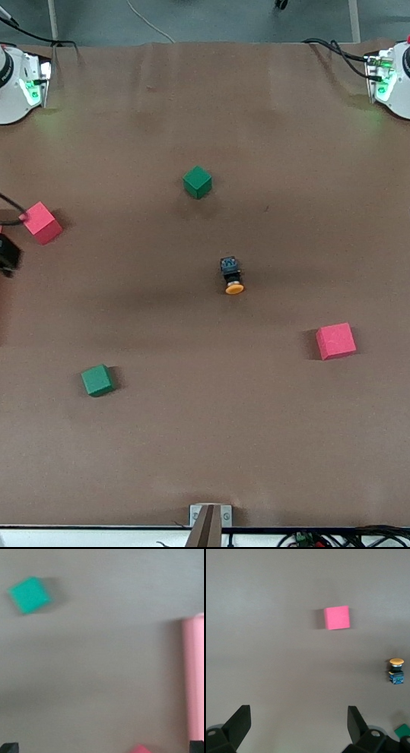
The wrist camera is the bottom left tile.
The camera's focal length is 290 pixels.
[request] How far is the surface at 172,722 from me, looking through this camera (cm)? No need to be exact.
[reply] 58
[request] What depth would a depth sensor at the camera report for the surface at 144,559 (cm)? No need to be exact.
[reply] 53
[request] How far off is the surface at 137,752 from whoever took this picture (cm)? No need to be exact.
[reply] 56
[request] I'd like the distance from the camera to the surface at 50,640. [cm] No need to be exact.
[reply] 55
